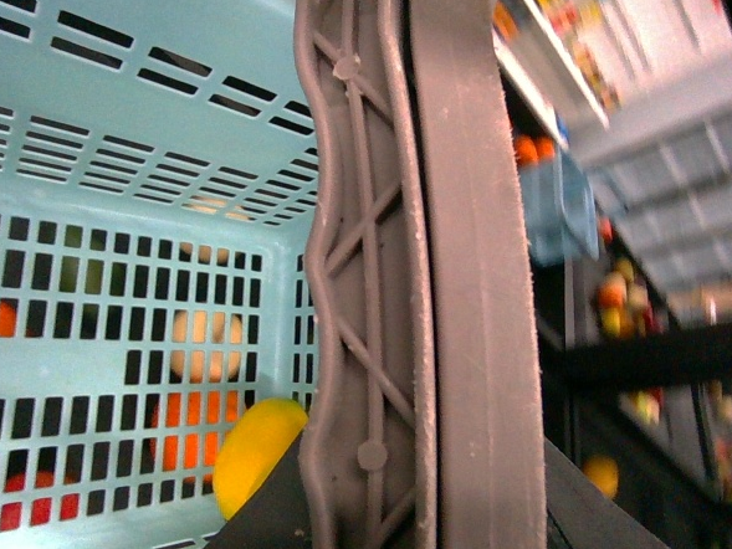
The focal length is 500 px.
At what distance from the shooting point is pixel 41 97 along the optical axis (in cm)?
20.6

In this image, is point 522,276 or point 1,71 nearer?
point 522,276

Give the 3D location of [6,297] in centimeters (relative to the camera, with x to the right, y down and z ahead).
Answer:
(-19.9, 1.3, 27.5)

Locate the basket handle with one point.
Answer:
(583, 211)

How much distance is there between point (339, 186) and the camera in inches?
3.16

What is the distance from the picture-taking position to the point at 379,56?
7.8 cm

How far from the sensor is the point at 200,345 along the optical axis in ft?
1.08

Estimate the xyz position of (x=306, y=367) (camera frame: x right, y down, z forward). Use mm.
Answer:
(-41, 64, 346)

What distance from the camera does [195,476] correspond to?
0.32 meters

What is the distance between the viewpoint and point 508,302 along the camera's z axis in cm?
6.9

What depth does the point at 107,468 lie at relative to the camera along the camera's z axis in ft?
0.95

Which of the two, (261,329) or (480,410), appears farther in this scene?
(261,329)

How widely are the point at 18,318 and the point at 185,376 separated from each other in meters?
0.10

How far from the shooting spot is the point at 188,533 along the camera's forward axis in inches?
11.37

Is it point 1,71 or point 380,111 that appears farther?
point 1,71

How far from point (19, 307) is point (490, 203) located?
0.28 m

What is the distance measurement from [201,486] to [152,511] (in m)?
0.03

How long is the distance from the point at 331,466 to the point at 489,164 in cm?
4.9
